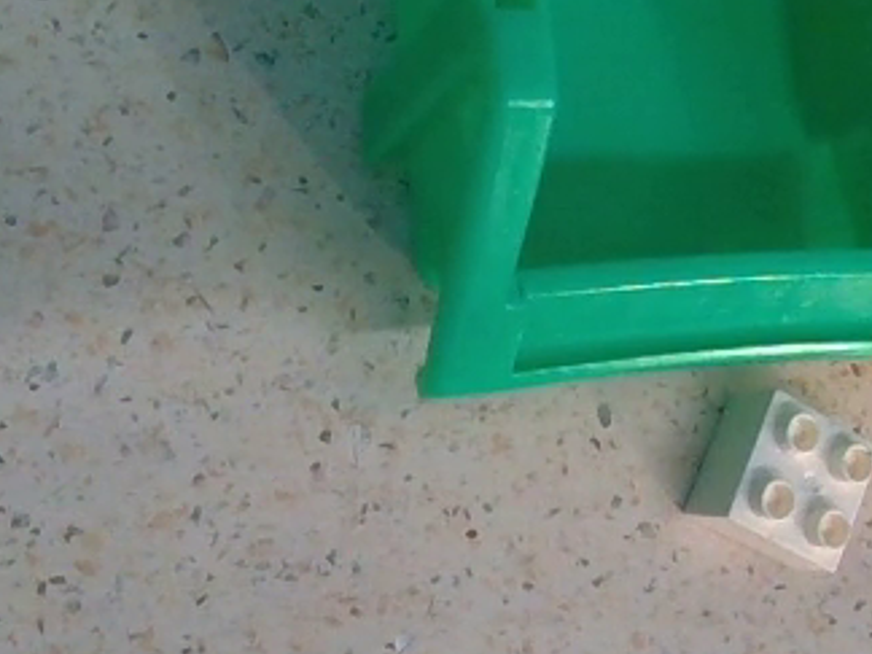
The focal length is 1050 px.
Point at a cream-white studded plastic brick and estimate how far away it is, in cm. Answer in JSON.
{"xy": [787, 475], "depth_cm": 23.4}
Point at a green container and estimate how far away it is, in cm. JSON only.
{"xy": [749, 71], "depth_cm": 25.1}
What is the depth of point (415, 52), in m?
0.186
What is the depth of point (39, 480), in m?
0.200
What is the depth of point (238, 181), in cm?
21.3
